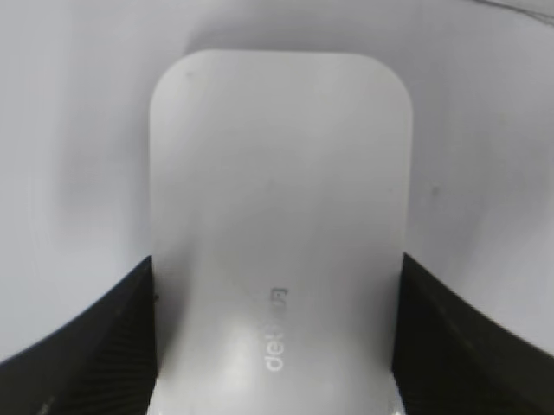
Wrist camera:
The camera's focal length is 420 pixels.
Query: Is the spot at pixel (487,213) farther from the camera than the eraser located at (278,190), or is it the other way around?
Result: the spot at pixel (487,213)
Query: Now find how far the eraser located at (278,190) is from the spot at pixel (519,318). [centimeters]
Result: 11.6 cm
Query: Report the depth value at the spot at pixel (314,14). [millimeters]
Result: 127 mm
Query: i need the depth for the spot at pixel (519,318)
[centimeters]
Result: 15.7 cm
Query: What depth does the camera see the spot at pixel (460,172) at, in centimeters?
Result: 14.1 cm
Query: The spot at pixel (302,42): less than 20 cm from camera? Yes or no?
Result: yes
